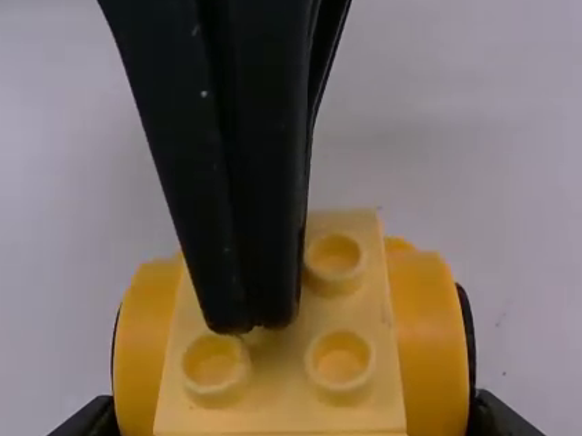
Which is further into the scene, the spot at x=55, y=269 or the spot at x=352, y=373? spot at x=55, y=269
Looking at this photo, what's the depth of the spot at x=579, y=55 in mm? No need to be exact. 188
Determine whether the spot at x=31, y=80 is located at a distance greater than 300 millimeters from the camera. no
